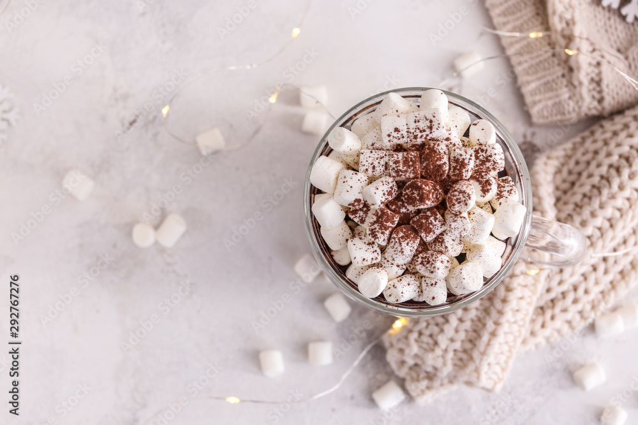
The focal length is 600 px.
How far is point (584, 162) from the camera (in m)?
0.317
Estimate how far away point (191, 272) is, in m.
0.329
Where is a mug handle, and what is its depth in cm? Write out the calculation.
Location: (556, 241)
Edge pixels: (531, 229), (584, 255)
Span in pixels = √((584 - 531)² + (255 - 229)²) = 59 px
Real span ≈ 2.7 cm
Distance from the camera = focal length · real span / span in pixels = 600 · 2.7 / 59 = 27.5 cm
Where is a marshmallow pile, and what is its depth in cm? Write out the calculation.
Location: (415, 201)
Edge pixels: (369, 113), (465, 292)
Span in pixels = √((465 - 369)² + (292 - 113)²) = 203 px
Real span ≈ 8.1 cm
Distance from the camera = focal length · real span / span in pixels = 600 · 8.1 / 203 = 23.9 cm
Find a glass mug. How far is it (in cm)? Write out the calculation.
Location: (527, 234)
Edge pixels: (304, 202), (583, 236)
Span in pixels = √((583 - 304)² + (236 - 202)²) = 281 px
Real span ≈ 12.2 cm
Distance from the camera = focal length · real span / span in pixels = 600 · 12.2 / 281 = 26.0 cm
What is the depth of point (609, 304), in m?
0.318
